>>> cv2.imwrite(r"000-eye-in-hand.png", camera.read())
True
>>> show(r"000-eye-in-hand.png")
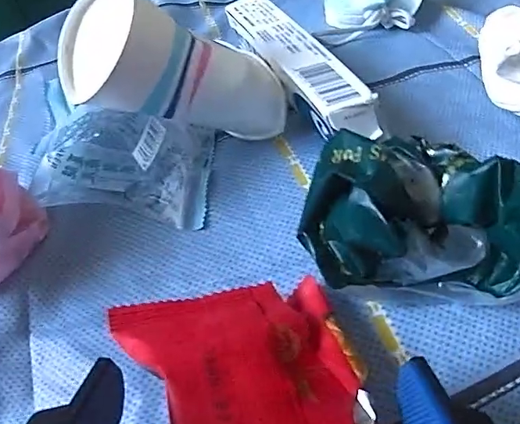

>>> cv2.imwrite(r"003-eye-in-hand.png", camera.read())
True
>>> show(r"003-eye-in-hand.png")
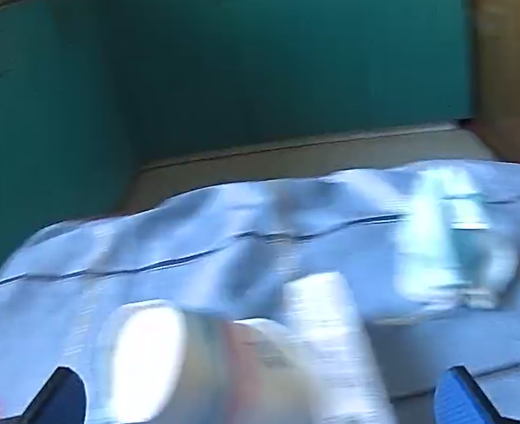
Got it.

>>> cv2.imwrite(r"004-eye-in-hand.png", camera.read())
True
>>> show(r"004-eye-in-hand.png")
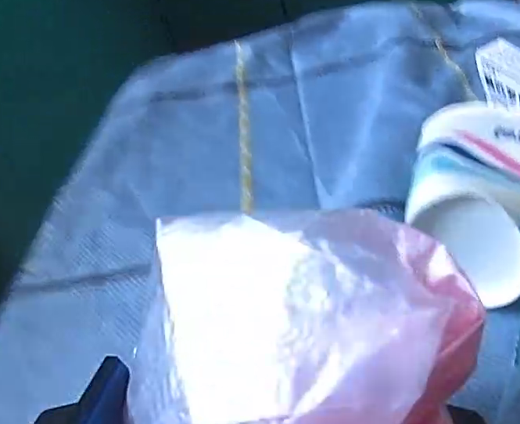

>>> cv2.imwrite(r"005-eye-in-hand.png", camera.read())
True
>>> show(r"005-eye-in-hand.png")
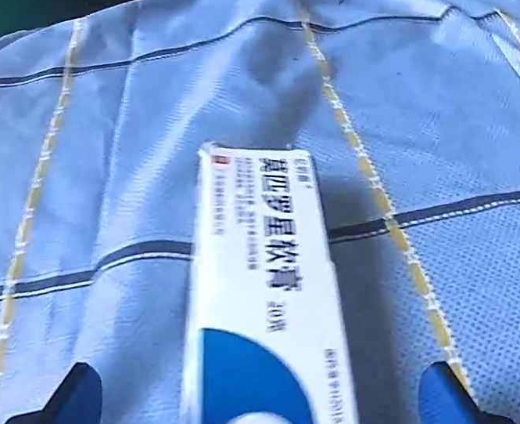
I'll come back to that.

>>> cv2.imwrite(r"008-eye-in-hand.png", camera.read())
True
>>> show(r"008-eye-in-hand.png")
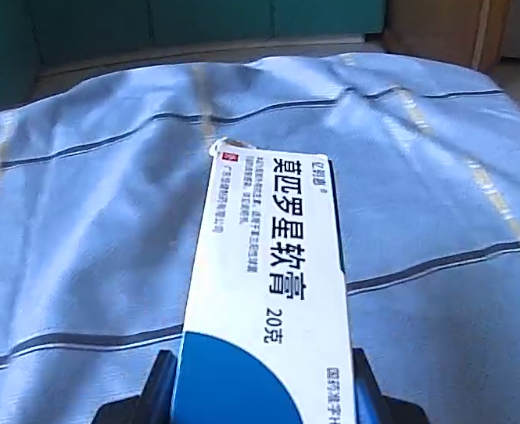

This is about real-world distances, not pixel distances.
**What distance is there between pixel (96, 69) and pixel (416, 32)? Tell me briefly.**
I get 1.103 m.

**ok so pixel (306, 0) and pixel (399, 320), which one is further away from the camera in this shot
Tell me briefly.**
Pixel (306, 0) is the farther one.

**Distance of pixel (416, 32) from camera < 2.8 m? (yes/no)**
Yes

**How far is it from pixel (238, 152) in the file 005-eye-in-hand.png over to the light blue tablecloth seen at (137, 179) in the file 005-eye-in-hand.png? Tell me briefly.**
Around 0.051 m, point to point.

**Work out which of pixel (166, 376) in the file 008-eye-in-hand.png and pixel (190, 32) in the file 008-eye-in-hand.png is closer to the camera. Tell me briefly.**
The nearer one is pixel (166, 376) in the file 008-eye-in-hand.png.

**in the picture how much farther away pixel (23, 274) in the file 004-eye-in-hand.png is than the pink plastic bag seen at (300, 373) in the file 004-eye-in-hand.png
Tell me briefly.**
0.176 m.

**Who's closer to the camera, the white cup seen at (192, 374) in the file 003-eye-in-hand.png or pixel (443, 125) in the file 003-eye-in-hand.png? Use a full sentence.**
The white cup seen at (192, 374) in the file 003-eye-in-hand.png is in front.

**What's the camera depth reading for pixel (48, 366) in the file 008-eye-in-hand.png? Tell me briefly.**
0.182 m or so.

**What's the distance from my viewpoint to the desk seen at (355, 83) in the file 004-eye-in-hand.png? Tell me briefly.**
That's 0.313 m.

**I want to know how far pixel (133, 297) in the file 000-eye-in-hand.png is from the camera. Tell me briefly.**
Somewhere near 0.174 m.

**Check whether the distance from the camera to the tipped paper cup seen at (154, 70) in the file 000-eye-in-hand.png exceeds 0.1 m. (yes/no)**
Yes

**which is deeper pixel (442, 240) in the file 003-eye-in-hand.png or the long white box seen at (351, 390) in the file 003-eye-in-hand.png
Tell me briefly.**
Pixel (442, 240) in the file 003-eye-in-hand.png is further.

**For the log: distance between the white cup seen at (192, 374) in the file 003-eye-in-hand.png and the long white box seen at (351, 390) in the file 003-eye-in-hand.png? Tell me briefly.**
Around 0.068 m.

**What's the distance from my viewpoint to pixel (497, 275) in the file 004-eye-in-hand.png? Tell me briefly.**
0.151 m from the camera.

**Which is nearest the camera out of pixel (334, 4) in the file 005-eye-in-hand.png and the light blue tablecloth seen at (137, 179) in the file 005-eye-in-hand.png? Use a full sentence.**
The light blue tablecloth seen at (137, 179) in the file 005-eye-in-hand.png is nearer.

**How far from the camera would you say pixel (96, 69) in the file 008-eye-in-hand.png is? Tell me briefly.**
About 1.590 m from the camera.

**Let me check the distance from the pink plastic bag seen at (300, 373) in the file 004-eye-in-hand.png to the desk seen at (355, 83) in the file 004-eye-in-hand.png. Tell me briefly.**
Close to 0.273 m.

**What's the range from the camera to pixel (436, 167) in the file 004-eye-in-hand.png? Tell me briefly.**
0.174 m, roughly.

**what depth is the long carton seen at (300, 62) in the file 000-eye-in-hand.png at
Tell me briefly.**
Looks like 0.198 m.

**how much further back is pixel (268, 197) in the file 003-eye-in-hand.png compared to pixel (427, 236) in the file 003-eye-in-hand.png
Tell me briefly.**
Looks like 0.133 m.

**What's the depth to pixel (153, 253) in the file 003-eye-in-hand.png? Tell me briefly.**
0.376 m, roughly.

